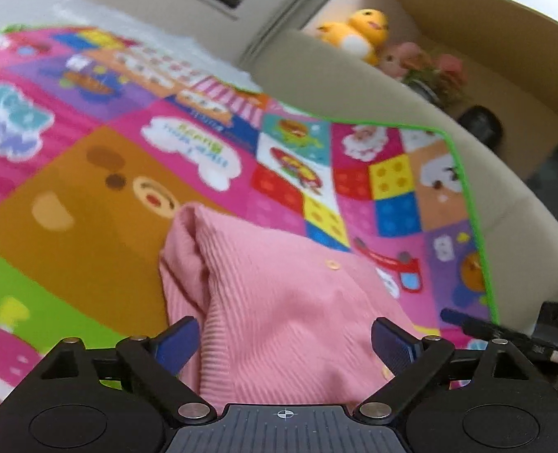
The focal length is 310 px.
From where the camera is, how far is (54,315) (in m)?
0.13

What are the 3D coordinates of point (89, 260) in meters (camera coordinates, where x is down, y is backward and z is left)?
(0.020, -0.166, 0.119)

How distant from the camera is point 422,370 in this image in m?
0.07

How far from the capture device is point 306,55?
104.8cm

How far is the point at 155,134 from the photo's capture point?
0.34 meters

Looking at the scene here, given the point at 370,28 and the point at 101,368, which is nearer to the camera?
the point at 101,368

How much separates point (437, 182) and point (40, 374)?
2.140 ft

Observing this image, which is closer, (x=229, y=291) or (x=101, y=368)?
(x=101, y=368)

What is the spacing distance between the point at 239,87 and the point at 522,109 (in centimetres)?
110.4

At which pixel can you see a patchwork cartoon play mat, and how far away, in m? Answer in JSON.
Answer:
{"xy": [77, 205], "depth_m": 0.185}

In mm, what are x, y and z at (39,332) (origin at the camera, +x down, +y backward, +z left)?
(51, -114, 123)

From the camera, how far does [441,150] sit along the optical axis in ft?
1.89

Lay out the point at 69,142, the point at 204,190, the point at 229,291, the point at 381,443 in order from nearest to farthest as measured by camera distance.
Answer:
the point at 381,443 < the point at 229,291 < the point at 69,142 < the point at 204,190

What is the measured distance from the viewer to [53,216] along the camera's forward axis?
0.17 m

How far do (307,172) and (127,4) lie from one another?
73.77 inches

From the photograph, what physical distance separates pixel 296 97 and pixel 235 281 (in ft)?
3.12

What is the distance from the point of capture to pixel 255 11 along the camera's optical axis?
69.84 inches

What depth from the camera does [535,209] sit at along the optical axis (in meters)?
0.42

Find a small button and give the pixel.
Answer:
[332,265]
